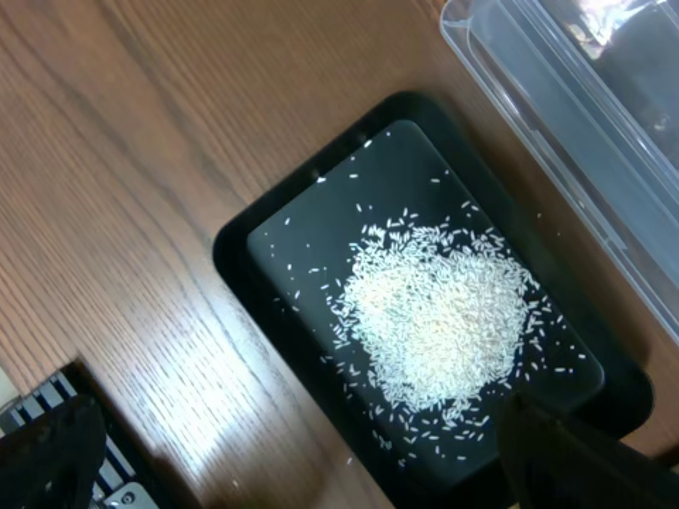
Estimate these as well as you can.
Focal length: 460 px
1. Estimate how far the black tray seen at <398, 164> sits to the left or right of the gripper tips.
Roughly 76 millimeters to the right for the black tray seen at <398, 164>.
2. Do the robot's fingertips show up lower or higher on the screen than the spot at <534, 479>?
The robot's fingertips are higher in the frame.
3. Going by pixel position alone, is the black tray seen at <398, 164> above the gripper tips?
Yes.
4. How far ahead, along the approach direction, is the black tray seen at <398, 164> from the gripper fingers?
Close to 267 millimeters.
